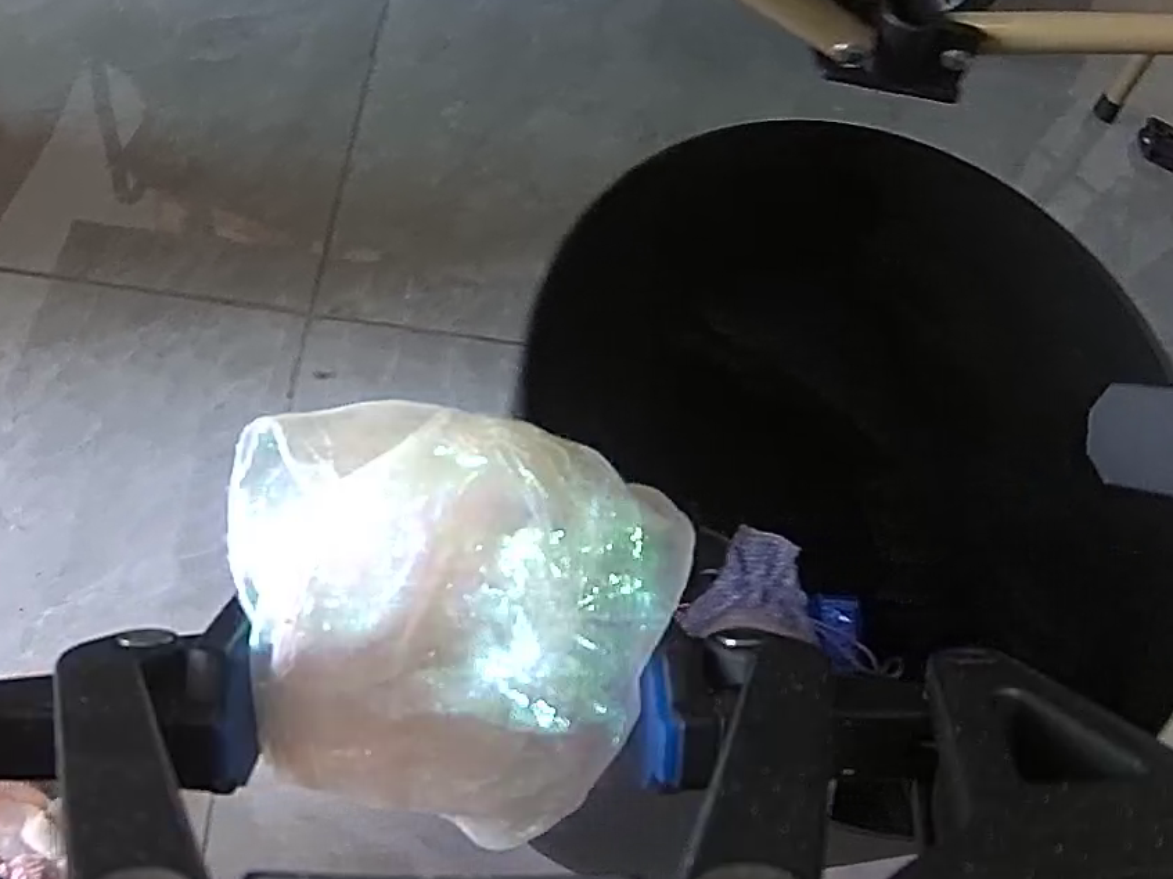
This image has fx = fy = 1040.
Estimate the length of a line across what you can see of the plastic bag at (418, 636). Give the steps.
True size: about 5.0 cm
Edge pixels: (362, 800), (494, 418)
Size in pixels = sqrt((494 - 362)^2 + (800 - 418)^2) = 404 px
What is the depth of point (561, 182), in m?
0.651
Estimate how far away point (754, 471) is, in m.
0.458
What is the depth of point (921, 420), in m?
0.379
